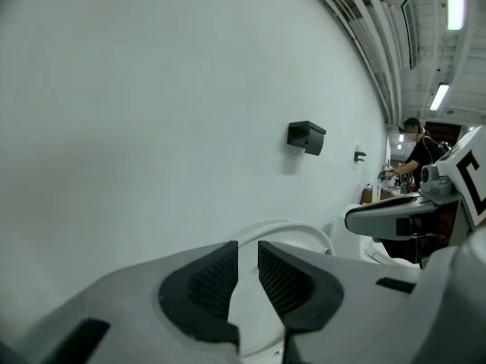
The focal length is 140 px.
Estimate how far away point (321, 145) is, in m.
0.593
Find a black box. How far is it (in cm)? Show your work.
Pixel: (306, 136)
Endpoints: (300, 147), (312, 122)
Span in pixels = √((312 - 300)² + (147 - 122)²) = 28 px
Real span ≈ 11.4 cm
Depth = focal length × real span / span in pixels = 140 × 11.4 / 28 = 57.0 cm
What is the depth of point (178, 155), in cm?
37.1
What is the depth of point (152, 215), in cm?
35.1
